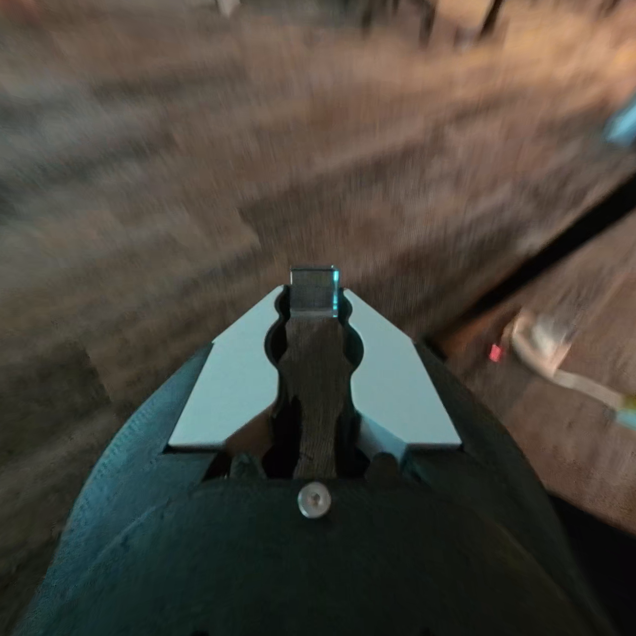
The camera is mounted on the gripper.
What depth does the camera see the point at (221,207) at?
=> approx. 848 millimetres
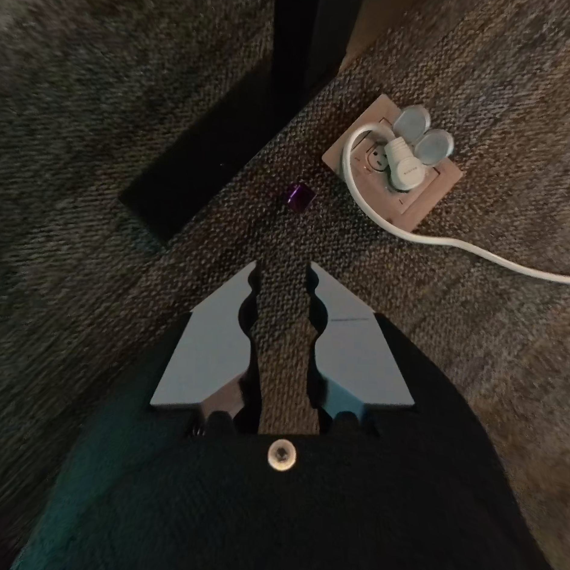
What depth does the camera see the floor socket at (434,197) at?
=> approx. 329 millimetres
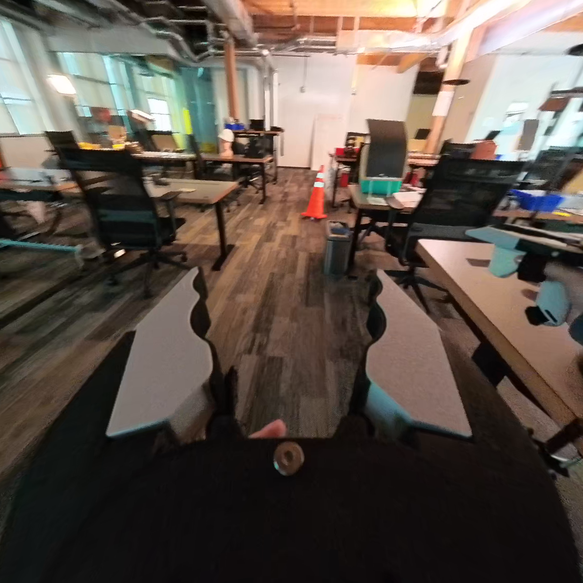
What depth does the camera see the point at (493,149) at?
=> approx. 3641 millimetres
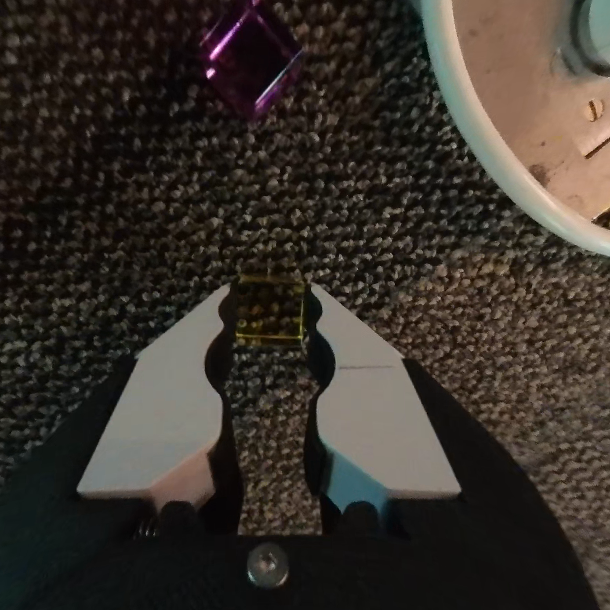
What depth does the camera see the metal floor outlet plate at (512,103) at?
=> approx. 151 millimetres
